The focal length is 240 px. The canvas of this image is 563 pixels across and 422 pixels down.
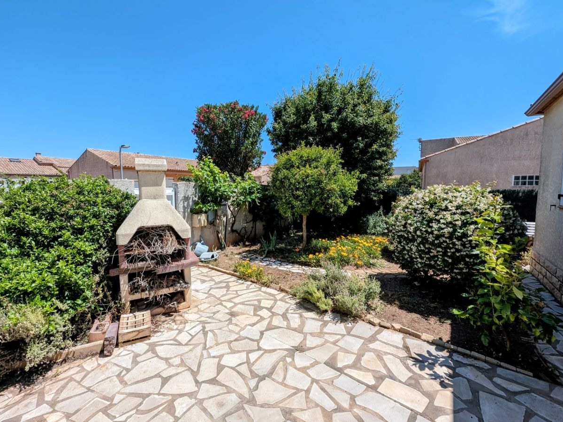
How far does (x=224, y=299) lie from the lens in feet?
15.3

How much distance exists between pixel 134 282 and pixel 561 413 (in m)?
5.13

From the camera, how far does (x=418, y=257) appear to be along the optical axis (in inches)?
172

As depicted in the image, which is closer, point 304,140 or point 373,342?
point 373,342

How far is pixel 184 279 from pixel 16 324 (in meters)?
2.05

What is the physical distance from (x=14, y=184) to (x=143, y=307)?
2.80 metres

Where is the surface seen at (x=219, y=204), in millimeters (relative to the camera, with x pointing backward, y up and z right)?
(-7769, 212, -1999)

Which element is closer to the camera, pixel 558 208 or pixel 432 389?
pixel 432 389

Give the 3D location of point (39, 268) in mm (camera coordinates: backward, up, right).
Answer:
(-2942, -713, -2993)

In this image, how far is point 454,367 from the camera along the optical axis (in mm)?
2799

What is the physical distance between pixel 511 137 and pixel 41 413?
19.4 m

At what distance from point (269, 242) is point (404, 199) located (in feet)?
16.7

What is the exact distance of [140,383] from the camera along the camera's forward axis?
8.47 ft

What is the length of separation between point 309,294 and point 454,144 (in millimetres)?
27426

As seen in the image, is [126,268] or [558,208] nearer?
[126,268]

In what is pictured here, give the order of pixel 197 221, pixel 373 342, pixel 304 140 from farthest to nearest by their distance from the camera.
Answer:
pixel 304 140 > pixel 197 221 > pixel 373 342

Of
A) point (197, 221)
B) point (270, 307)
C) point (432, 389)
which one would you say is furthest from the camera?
point (197, 221)

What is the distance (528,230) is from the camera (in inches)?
299

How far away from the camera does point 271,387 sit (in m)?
2.55

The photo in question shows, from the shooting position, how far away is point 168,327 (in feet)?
12.1

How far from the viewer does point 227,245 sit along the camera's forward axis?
27.5 feet

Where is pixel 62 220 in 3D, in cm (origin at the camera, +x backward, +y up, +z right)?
(-350, -13, -322)

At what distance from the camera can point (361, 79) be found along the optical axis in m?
9.83
